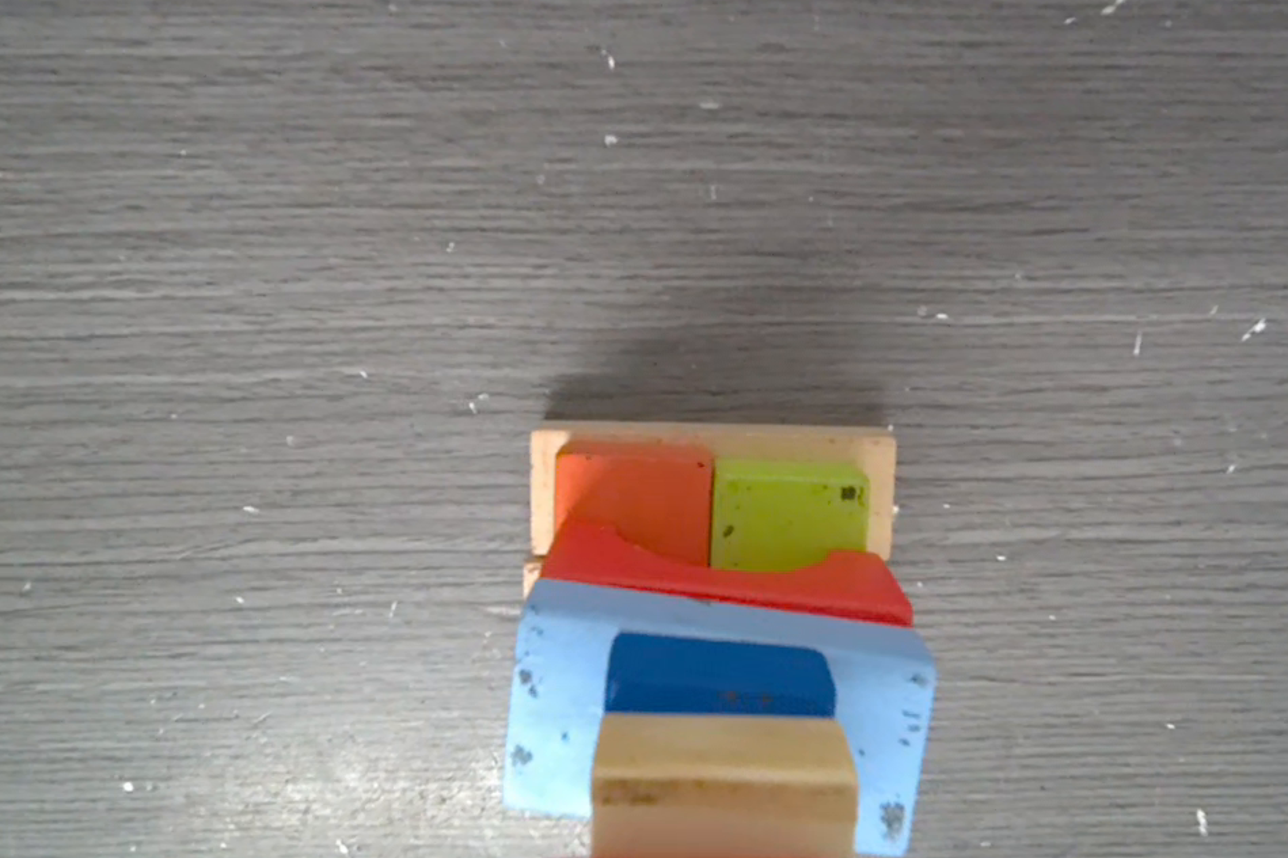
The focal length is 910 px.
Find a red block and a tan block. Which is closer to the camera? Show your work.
Red block: pixel (624, 483), depth ≈ 17.1 cm
Tan block: pixel (706, 784), depth ≈ 9.0 cm
Comparison: 9.0 < 17.1
Answer: tan block
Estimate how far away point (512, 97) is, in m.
0.188
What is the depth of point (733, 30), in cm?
18.5
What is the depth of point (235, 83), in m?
0.187
